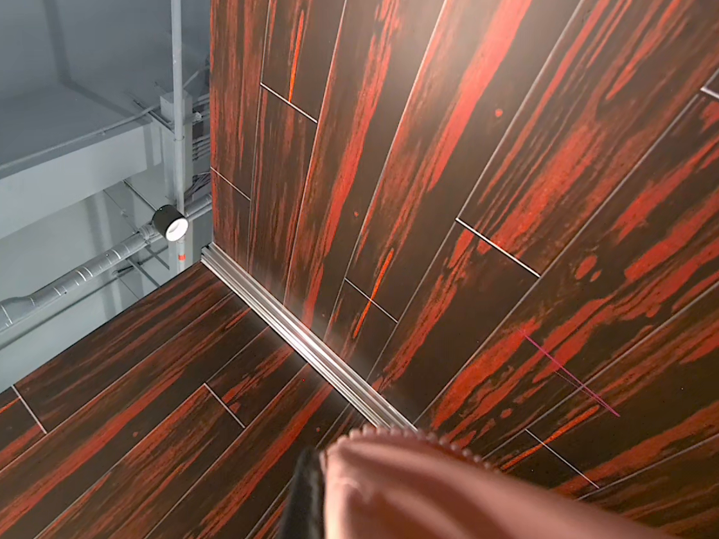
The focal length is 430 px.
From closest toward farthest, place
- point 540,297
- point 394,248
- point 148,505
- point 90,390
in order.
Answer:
1. point 540,297
2. point 394,248
3. point 148,505
4. point 90,390

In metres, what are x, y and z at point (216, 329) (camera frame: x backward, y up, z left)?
(-0.881, -0.114, 0.295)

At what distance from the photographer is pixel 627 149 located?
0.404 metres

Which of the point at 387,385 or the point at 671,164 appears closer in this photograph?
the point at 671,164

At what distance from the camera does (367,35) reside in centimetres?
47.9

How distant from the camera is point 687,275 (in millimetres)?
435

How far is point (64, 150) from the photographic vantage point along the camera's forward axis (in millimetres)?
2038

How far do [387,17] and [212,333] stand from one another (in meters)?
0.657

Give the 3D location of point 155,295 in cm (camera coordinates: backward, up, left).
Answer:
(-88.1, -4.9, 43.0)

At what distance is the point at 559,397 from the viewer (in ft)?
1.974

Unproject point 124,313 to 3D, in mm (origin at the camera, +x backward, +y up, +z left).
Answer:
(-837, -81, 472)

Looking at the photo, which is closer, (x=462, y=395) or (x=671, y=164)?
(x=671, y=164)

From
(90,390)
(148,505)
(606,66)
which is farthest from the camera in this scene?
(90,390)

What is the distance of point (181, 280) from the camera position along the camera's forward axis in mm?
924

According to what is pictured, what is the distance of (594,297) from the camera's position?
1.636 ft

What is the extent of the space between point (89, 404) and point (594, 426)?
0.768 m

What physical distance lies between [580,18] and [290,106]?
0.370 meters

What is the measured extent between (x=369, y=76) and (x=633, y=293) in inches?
14.14

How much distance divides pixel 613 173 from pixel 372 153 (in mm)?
269

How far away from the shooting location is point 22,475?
25.33 inches

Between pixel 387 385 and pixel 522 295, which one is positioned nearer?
pixel 522 295

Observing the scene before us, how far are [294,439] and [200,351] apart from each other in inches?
9.44

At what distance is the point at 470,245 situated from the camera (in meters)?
0.552
